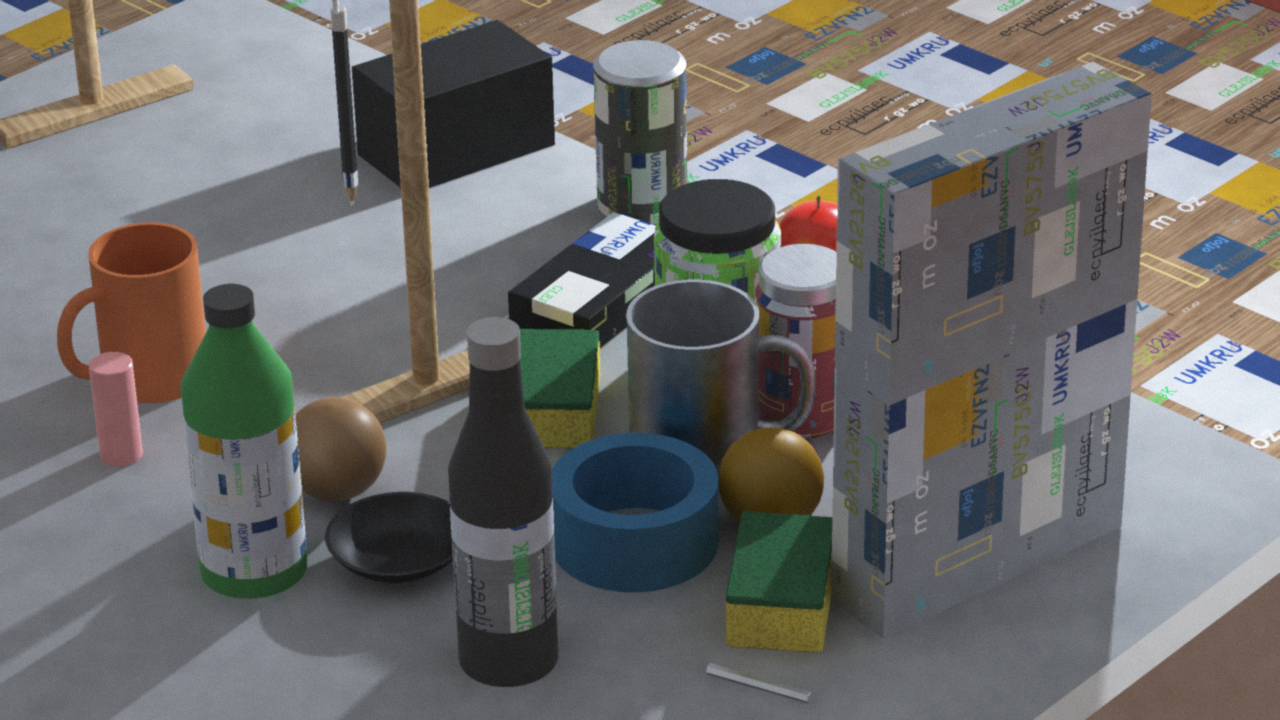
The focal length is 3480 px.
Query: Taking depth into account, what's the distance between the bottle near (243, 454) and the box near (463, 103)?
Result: Approximately 0.54 m.
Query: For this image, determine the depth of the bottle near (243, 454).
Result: Approximately 2.09 m.
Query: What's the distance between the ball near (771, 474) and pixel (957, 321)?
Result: Approximately 0.20 m.
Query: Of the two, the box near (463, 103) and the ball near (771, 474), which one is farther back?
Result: The box.
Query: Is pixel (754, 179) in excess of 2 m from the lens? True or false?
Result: True.
